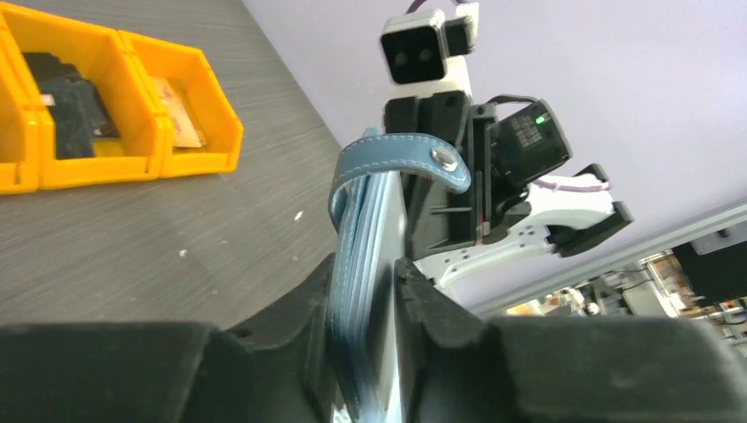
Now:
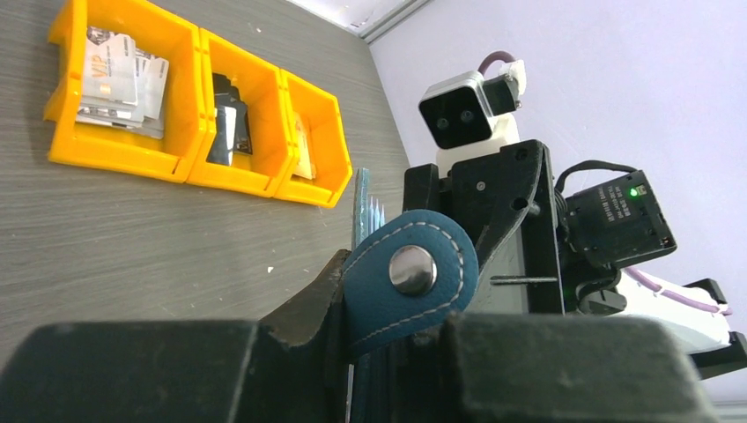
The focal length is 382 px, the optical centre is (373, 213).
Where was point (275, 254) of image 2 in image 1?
[184, 235]
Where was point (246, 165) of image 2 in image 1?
[116, 151]
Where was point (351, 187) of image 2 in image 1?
[252, 143]
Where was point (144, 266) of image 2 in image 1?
[22, 294]
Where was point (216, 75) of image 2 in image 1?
[32, 54]
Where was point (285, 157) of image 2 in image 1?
[156, 130]
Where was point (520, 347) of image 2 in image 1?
on the gripper
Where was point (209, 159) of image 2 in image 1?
[61, 155]
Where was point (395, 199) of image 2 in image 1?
[306, 143]
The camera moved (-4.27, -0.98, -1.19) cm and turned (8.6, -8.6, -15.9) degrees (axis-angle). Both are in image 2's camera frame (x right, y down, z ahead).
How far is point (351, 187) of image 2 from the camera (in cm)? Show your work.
In image 1: (252, 143)
Lens distortion: small
Corrected for the turn = (252, 143) rotated by (-8.6, 8.6, 15.9) degrees = (328, 181)
Parallax in x = 328 - 351 = -23 px
Pixels from centre = 328 - 373 = -45 px
Depth = (focal length * move right - pixels from centre * move ahead) / parallax = (382 * (-4.27) - (-45) * (-1.19)) / (-23) = (-1631.14 - 53.55) / (-23) = -1684.69 / (-23) = 73.2 cm
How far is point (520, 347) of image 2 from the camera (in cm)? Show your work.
In image 1: it moves with the camera, so can't triangulate
Depth ~ 3.3 cm
